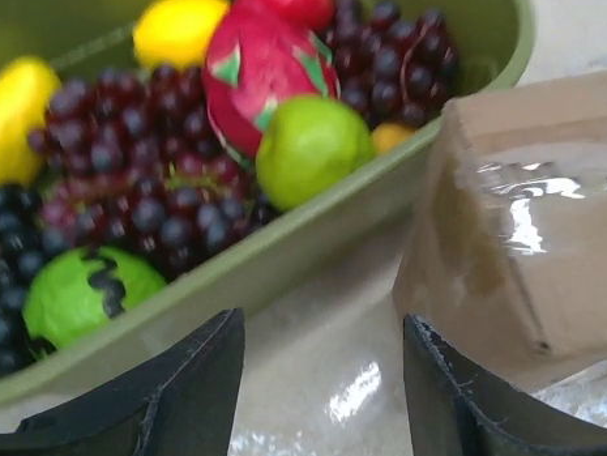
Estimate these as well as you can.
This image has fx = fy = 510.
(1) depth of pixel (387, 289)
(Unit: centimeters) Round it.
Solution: 38 cm.
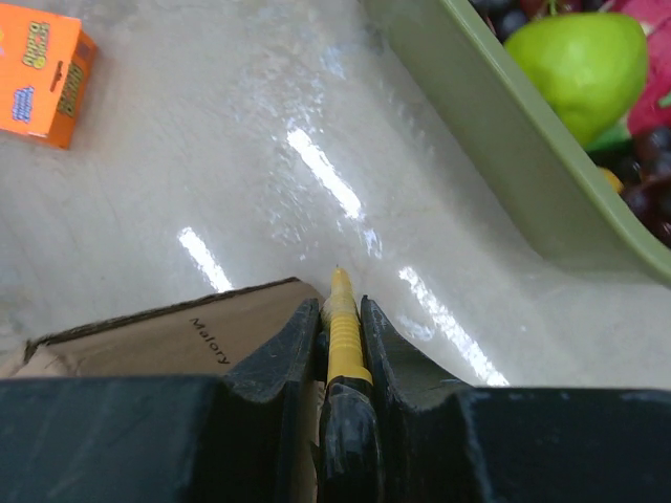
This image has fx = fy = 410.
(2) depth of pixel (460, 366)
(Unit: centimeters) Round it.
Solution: 32 cm.
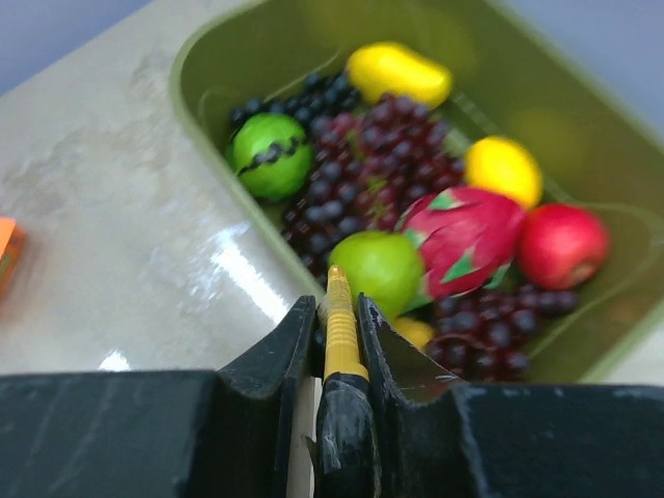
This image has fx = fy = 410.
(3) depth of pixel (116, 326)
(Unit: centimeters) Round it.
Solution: 42 cm.
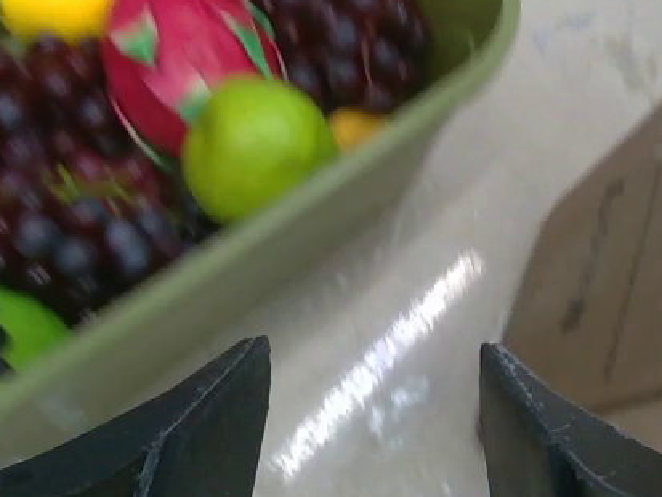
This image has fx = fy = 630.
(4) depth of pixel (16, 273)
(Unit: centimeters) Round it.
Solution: 31 cm.
